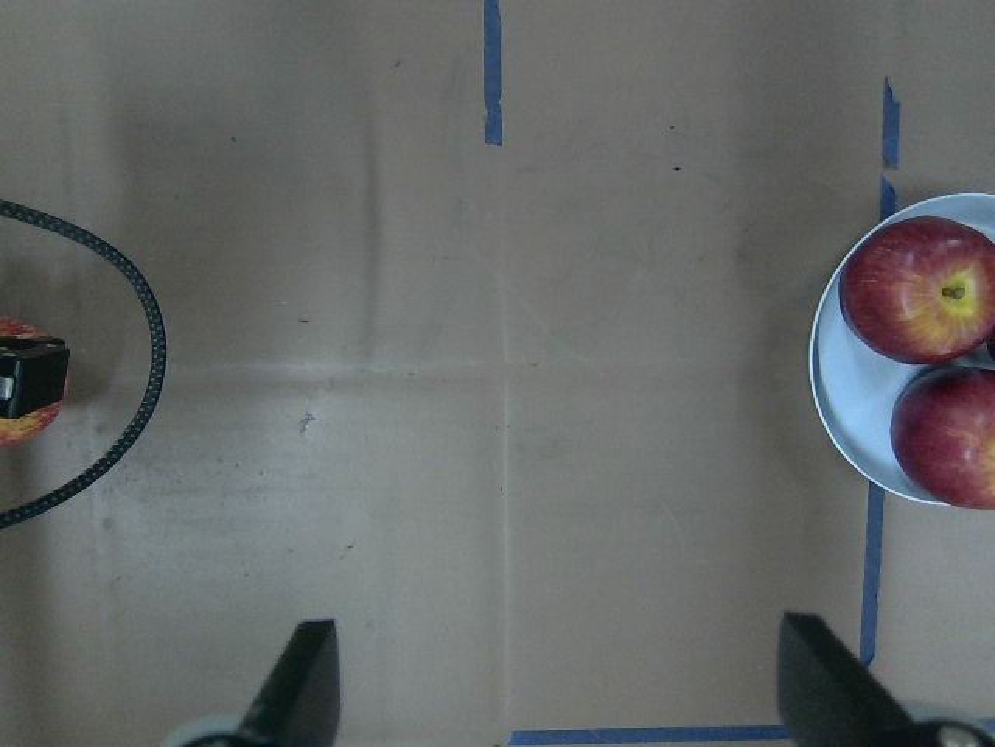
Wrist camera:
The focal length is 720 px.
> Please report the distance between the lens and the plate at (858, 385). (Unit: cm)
Approximately 43.2 centimetres.
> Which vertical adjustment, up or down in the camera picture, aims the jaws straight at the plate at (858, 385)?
Head up to aim at the plate at (858, 385).
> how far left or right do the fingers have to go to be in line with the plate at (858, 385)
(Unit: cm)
Looks like 20.0 centimetres right.
